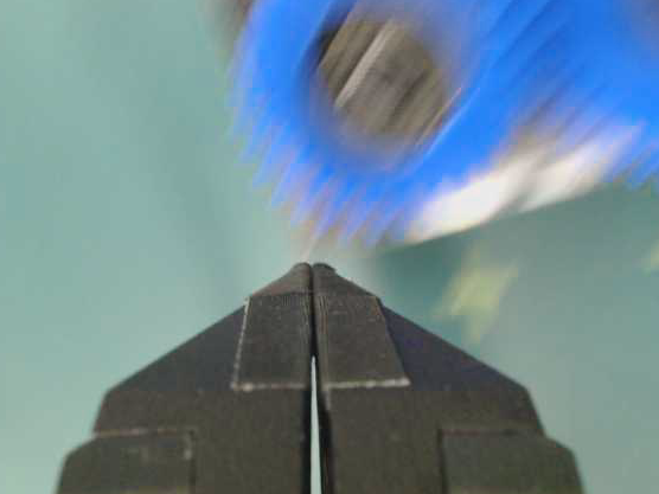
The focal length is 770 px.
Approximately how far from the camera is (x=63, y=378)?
294 millimetres

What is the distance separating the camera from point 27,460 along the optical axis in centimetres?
30.9

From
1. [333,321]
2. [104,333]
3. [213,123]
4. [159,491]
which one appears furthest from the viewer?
[104,333]

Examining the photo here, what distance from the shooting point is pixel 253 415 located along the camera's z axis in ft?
0.283

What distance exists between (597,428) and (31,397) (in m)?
0.214

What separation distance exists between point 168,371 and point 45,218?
0.194 m

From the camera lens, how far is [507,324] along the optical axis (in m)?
0.263

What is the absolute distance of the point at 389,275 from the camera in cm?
26.3

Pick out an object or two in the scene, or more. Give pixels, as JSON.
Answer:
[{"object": "blurred gear", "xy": [403, 91]}]

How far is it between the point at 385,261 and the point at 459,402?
0.172 m

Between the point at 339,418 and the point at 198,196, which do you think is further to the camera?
the point at 198,196

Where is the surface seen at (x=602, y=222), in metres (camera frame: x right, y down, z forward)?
(0.087, -0.008, 0.248)

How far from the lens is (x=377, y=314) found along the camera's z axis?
0.384 feet

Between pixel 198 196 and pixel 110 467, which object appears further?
pixel 198 196

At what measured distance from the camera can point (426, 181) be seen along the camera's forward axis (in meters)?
0.178

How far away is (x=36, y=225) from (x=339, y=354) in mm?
202

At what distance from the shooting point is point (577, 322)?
0.260 meters

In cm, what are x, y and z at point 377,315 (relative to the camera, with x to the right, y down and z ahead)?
(0.7, 1.0, 11.7)
